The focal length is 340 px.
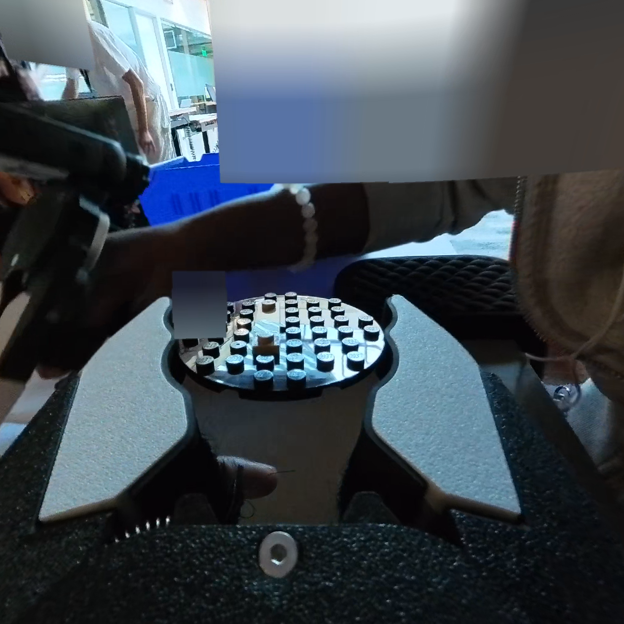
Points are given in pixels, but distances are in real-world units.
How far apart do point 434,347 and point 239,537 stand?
0.071 meters

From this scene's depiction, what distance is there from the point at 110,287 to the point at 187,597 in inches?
7.56

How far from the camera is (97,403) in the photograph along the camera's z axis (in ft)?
0.245

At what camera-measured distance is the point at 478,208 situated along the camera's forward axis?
303mm

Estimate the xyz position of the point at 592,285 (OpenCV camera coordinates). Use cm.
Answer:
(14.5, -1.4, 19.5)

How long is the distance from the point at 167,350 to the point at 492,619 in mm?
84

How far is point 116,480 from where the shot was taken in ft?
0.195

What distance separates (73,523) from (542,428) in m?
0.234

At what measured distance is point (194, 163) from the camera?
0.518 metres

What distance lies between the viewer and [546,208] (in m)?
0.195

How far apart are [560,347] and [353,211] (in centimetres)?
16.1

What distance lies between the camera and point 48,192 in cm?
17.3

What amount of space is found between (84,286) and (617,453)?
0.949 feet

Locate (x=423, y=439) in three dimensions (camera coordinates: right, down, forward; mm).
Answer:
(22, 26, 73)

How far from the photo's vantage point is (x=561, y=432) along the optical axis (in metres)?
0.206

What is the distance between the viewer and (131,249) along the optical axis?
0.672 feet

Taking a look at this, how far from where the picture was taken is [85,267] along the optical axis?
0.527ft

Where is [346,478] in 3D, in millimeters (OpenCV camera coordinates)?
(17, 89, 181)
